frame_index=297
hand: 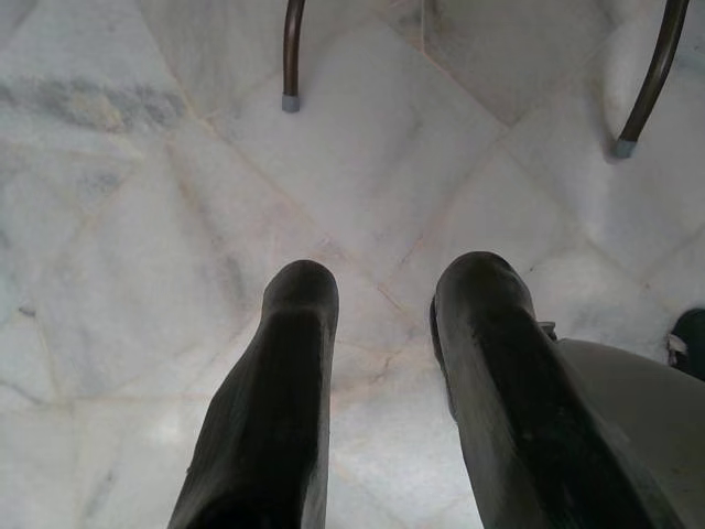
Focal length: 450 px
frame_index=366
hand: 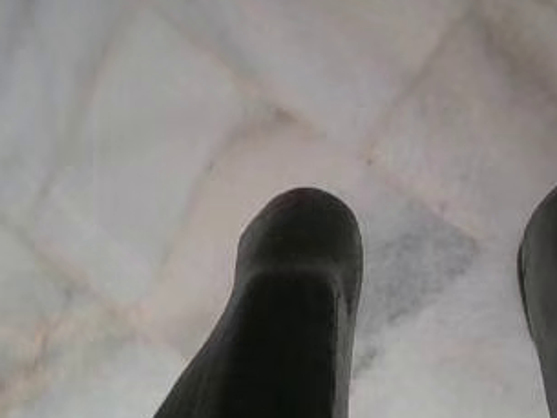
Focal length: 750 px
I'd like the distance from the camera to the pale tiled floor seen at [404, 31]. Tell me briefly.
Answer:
The camera is separated from the pale tiled floor seen at [404, 31] by 63.5cm.
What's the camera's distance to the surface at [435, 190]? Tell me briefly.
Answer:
The surface at [435, 190] is at a depth of 63.1cm.
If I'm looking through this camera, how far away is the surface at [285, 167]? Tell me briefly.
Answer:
Measured from the camera, the surface at [285, 167] is 66.8cm away.
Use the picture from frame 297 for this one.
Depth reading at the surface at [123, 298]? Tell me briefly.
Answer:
In camera coordinates, the surface at [123, 298] has a depth of 68.9cm.
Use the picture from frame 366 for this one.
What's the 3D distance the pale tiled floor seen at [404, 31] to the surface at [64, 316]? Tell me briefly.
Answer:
The pale tiled floor seen at [404, 31] and the surface at [64, 316] are 40.3cm apart.
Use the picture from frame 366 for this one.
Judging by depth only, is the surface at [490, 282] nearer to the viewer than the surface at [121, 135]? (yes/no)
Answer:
Yes.
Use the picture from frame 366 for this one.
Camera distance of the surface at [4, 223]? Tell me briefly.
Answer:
The depth of the surface at [4, 223] is 75.7cm.
